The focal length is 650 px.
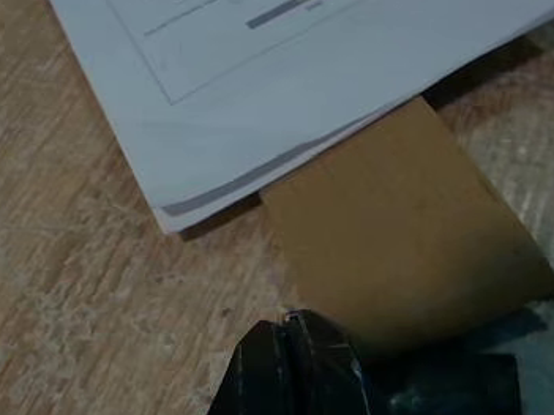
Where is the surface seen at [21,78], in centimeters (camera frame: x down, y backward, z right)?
(-4.1, -19.6, -8.0)

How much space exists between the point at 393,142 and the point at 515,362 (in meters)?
0.047

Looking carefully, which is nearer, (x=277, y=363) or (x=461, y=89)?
(x=277, y=363)

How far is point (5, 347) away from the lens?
0.138 metres

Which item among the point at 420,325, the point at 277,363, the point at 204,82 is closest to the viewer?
the point at 277,363

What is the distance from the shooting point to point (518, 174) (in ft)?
0.436

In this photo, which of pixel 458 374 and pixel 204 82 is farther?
pixel 204 82

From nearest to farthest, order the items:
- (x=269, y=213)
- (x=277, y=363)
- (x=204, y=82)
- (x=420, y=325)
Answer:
1. (x=277, y=363)
2. (x=420, y=325)
3. (x=269, y=213)
4. (x=204, y=82)

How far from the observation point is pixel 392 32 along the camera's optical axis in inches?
5.65

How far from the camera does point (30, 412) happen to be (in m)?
0.128

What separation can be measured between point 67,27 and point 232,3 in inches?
2.22

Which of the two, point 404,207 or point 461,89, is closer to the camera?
point 404,207

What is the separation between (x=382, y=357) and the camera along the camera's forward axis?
0.109 m

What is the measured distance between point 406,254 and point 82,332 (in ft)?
0.231

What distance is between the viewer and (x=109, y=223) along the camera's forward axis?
0.497 feet

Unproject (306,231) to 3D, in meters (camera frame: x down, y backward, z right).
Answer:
(0.005, -0.125, 0.006)

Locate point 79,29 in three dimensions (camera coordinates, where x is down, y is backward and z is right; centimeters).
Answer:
(-5.3, -18.7, -5.8)

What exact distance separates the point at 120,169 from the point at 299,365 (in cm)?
9.1

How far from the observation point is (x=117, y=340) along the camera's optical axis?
0.133 m

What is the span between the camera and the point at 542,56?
14.9 cm

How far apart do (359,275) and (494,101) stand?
0.054 m

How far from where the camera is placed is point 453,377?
4.10 inches

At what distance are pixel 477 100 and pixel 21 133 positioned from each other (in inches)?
4.83
